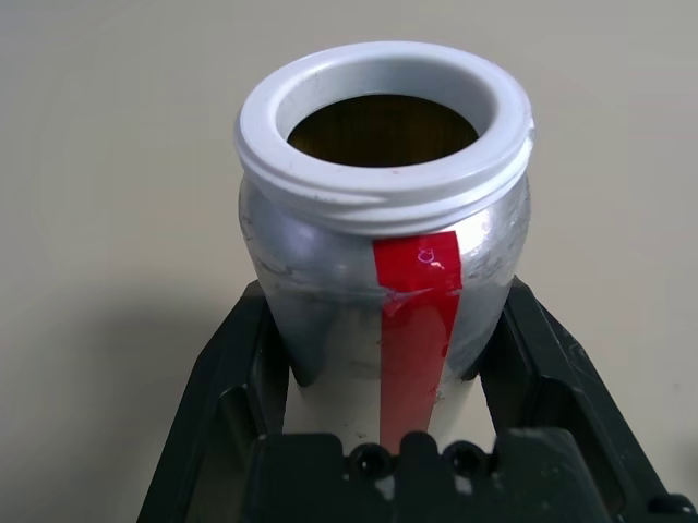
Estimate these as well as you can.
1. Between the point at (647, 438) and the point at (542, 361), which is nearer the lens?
the point at (542, 361)
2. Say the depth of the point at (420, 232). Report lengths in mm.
roughly 63 mm
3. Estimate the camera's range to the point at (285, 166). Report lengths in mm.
roughly 63 mm
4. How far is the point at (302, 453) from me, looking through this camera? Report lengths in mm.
roughly 61 mm
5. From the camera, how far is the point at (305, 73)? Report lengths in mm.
roughly 80 mm
